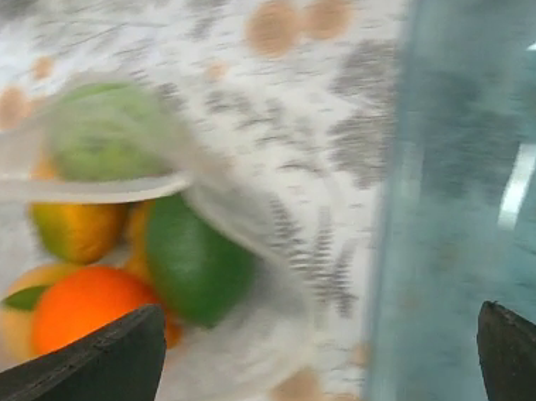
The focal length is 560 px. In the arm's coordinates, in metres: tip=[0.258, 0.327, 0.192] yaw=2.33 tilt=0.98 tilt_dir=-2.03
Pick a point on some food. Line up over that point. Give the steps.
Food: pixel (201, 273)
Where the gripper would land: (472, 287)
Offset right in the picture ≈ -0.137 m
Offset up in the picture ≈ 0.008 m
Picture right, in the arm's axes = (cos(yaw), sin(yaw)) = (cos(2.33), sin(2.33)) = (-0.688, 0.725)
Picture up, in the arm's axes = (-sin(yaw), cos(yaw)) = (-0.725, -0.688)
Move = offset right × picture right + offset up × picture up = -0.137 × (-0.688, 0.725) + 0.008 × (-0.725, -0.688) = (0.088, -0.105) m
Target = tip + move = (0.258, 0.327) + (0.088, -0.105) = (0.346, 0.222) m
Distance to move = √(0.088² + (-0.105)²) = 0.137 m
Lined up before moving (within 0.02 m)? 0.137 ≥ 0.02, so no
